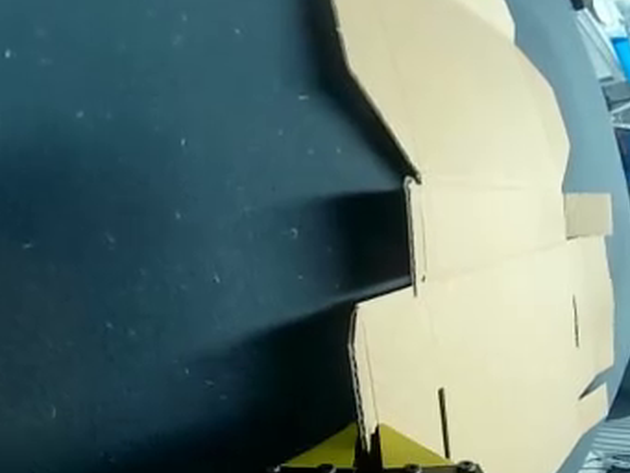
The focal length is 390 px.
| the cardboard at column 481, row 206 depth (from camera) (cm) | 17.9 |
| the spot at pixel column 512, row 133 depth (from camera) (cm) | 21.7 |
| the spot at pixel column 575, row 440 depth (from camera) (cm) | 23.1 |
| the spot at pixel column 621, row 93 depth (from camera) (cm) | 286.5 |
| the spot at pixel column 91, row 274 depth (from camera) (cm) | 8.7 |
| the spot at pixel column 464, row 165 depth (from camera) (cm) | 17.6 |
